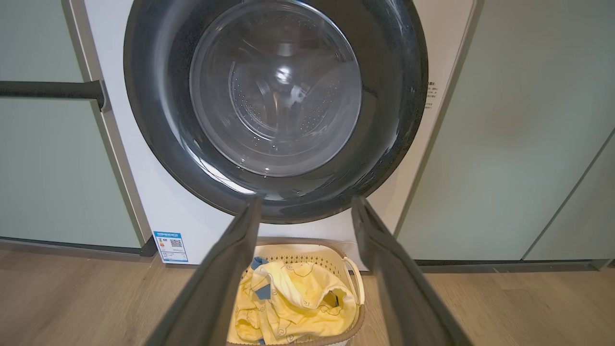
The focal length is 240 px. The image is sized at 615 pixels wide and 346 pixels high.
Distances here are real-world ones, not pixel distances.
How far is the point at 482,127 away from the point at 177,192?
24.53 inches

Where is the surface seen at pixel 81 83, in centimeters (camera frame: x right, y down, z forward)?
(-38.9, -14.6, 38.6)

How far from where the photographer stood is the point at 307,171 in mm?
461

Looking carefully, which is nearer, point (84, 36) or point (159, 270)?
point (84, 36)

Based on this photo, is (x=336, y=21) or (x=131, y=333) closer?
(x=336, y=21)

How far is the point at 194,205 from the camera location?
51.7cm

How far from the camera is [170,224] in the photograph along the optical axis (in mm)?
548

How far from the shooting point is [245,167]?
0.475m

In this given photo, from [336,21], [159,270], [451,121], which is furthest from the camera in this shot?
[159,270]

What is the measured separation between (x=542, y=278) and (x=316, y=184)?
820 mm

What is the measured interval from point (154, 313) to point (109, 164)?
0.361 metres

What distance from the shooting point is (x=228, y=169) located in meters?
0.461

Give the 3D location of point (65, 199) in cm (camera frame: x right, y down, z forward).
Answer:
(-54.9, 7.2, 51.0)

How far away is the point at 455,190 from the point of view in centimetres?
50.5

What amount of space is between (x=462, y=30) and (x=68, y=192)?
0.824 meters

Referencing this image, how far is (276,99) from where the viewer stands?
1.395 ft

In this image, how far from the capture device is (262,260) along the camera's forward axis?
22.11 inches

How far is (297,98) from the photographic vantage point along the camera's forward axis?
1.376 ft

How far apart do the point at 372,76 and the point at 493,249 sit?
23.59 inches

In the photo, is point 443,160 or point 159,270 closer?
point 443,160

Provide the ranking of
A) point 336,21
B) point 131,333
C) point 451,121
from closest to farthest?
point 336,21 → point 451,121 → point 131,333

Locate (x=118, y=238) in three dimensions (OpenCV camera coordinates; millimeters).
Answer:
(-472, 178, 576)

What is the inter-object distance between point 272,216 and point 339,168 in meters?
0.166
